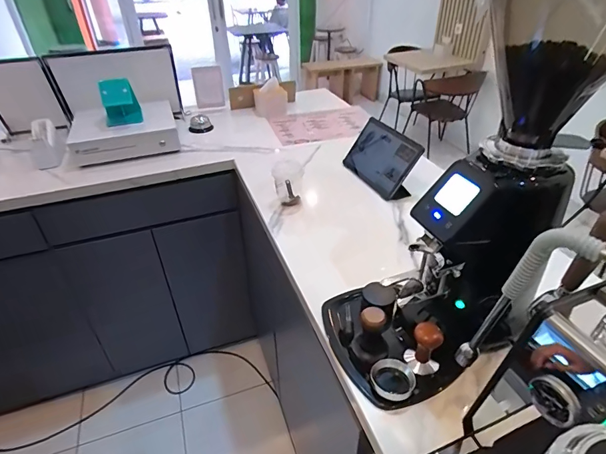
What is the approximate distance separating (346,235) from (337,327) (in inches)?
9.92

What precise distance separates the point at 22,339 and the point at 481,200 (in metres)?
1.454

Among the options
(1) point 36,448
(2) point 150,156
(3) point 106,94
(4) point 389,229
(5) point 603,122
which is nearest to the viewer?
(4) point 389,229

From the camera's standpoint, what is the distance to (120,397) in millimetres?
1545

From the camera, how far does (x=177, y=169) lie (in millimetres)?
1209

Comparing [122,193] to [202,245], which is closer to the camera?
[122,193]

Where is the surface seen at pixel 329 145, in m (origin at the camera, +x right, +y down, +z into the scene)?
(0.092, -0.277, 1.294)

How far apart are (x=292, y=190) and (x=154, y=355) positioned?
1.033 m

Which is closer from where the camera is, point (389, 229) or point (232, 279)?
point (389, 229)

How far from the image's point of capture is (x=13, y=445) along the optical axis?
4.473 ft

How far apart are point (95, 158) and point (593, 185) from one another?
225.4cm

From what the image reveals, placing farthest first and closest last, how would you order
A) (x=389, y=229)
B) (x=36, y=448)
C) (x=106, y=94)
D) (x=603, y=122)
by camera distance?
(x=603, y=122) → (x=36, y=448) → (x=106, y=94) → (x=389, y=229)

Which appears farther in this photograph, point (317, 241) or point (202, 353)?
point (202, 353)

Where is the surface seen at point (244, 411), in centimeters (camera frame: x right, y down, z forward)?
(-25.8, 81.7, 168.4)

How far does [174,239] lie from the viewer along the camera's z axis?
1.364m

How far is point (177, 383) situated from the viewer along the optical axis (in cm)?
161.6

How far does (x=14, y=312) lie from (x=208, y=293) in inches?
25.54

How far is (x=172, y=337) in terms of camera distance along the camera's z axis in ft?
5.168

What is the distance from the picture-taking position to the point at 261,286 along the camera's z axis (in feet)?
5.449

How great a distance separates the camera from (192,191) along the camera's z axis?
1.262 meters

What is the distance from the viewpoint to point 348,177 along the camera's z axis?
1181 mm

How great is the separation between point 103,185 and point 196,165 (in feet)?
0.905

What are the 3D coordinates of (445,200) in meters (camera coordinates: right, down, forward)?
(0.212, -0.040, 0.565)
